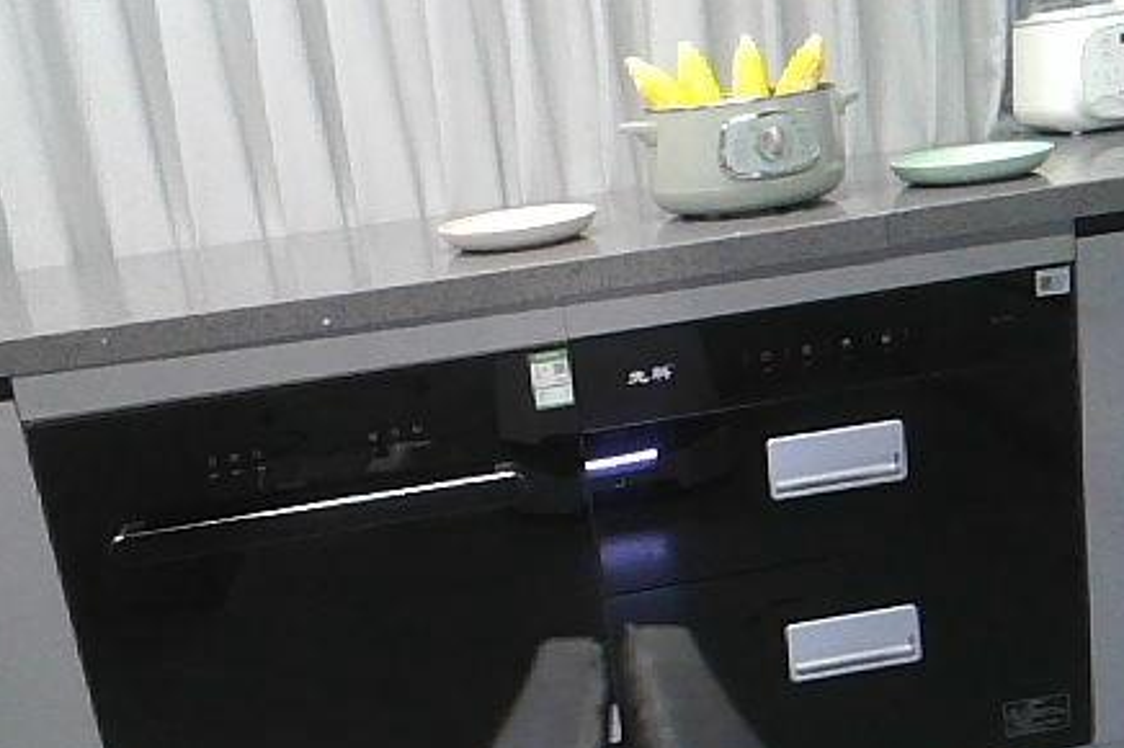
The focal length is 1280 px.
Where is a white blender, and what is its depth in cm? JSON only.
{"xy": [1091, 39], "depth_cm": 184.9}
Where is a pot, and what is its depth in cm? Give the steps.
Pixel: (736, 156)
Opposite edges: (651, 168), (840, 141)
Size in pixels = √((840 − 651)² + (168 − 141)²) = 191 px
Real size ≈ 22.8 cm
Depth = focal length × real size ÷ size in pixels = 1280 × 22.8 ÷ 191 = 152.8 cm
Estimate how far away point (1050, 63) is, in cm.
190.3
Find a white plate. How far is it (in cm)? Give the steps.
Pixel: (519, 225)
Opposite edges: (445, 237), (591, 217)
Size in pixels = √((591 − 445)² + (237 − 217)²) = 147 px
Real size ≈ 17.4 cm
Depth = focal length × real size ÷ size in pixels = 1280 × 17.4 ÷ 147 = 151.5 cm
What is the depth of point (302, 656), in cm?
147.5
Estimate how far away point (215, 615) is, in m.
1.45
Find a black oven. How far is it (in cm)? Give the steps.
Pixel: (833, 488)
Opposite edges: (605, 578), (1081, 506)
Size in pixels = √((1081 − 605)² + (578 − 506)²) = 481 px
Real size ≈ 58.4 cm
Depth = focal length × real size ÷ size in pixels = 1280 × 58.4 ÷ 481 = 155.4 cm
